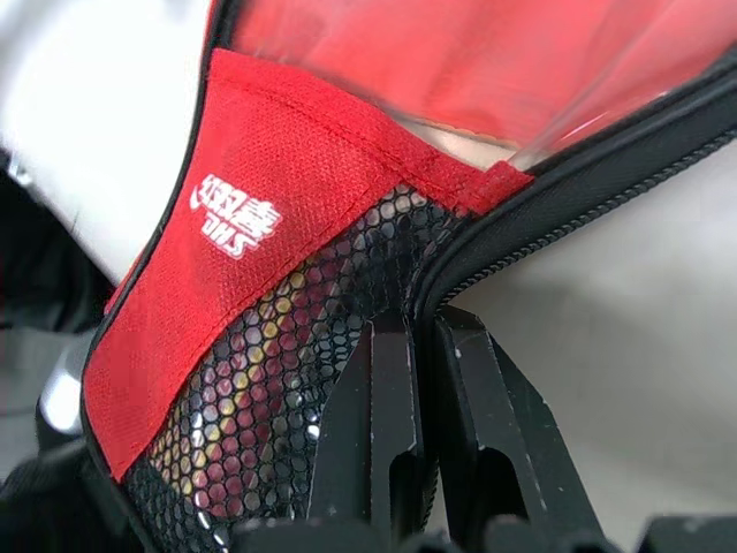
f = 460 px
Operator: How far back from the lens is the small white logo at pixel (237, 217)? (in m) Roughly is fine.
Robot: 0.12
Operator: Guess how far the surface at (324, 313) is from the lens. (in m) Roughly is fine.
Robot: 0.10
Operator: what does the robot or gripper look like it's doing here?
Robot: it seems to be gripping the bag by its black zippered edge, maybe to open, close or move it.
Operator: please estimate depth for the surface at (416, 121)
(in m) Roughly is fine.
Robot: 0.11
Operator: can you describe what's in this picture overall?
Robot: a close-up of a red and black bag or pouch with a mesh pocket and clear plastic above it, seen over a pale surface. dark gripper fingers at the bottom are closed around its black edge. something colorful shows through the mesh, and there are blurry dark shapes off to the left.
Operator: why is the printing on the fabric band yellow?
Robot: it isn't yellow, the printing on the band is white.
